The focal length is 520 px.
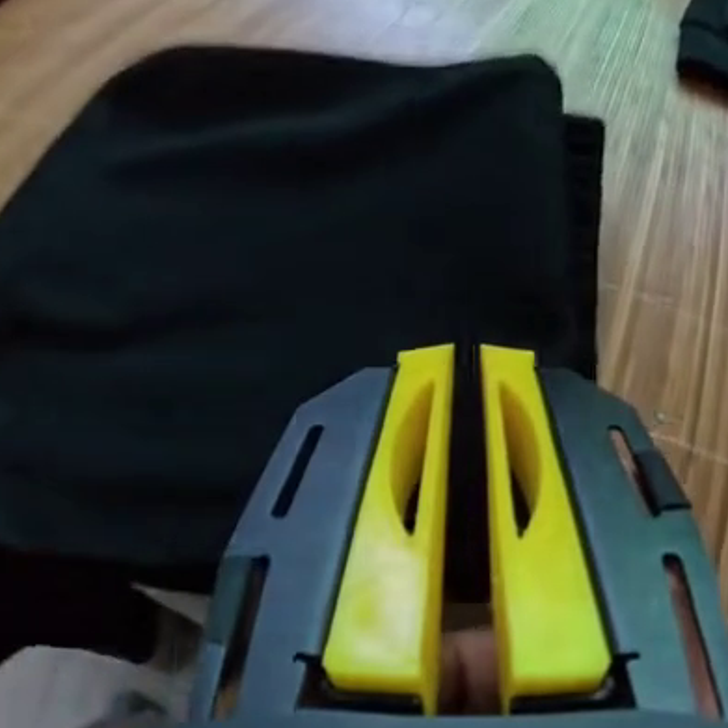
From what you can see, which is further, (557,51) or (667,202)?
(557,51)

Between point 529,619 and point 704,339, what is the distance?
19.6 cm

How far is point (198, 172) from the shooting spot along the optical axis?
0.252 m

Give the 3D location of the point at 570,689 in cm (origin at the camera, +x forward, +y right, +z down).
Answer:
(5.3, 2.4, 4.0)

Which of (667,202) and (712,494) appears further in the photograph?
(667,202)

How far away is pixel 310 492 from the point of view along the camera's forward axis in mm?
84

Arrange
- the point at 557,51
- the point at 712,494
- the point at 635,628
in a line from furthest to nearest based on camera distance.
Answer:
the point at 557,51 > the point at 712,494 > the point at 635,628

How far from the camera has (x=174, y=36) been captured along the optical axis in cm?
36.9

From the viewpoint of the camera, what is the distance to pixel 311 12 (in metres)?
0.363

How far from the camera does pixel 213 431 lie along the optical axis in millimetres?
190

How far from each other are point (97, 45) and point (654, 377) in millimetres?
496

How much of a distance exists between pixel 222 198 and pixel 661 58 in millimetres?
331

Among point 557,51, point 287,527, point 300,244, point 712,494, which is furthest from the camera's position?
point 557,51

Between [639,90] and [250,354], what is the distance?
0.302 metres

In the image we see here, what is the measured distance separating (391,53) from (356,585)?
350 mm

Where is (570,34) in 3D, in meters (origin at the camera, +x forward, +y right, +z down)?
(0.327, 0.145, -0.253)

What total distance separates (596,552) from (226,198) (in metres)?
0.229

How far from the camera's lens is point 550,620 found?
59 mm

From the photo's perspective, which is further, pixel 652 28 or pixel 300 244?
pixel 652 28

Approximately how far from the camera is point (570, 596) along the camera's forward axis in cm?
6.1

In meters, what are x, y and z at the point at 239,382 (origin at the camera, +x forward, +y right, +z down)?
(0.198, -0.048, 0.007)

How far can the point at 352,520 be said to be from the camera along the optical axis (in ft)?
0.257

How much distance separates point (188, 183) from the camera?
250 mm
